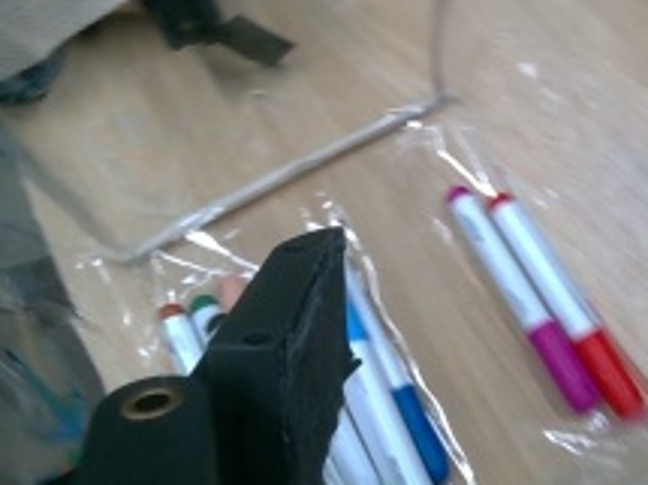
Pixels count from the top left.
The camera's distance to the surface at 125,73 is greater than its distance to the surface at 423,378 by 11.4 centimetres.
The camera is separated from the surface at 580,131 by 36.5 centimetres.
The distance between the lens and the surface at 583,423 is 29.9 centimetres.
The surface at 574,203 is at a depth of 34.7 centimetres.
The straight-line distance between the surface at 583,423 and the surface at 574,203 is 12.0 centimetres.
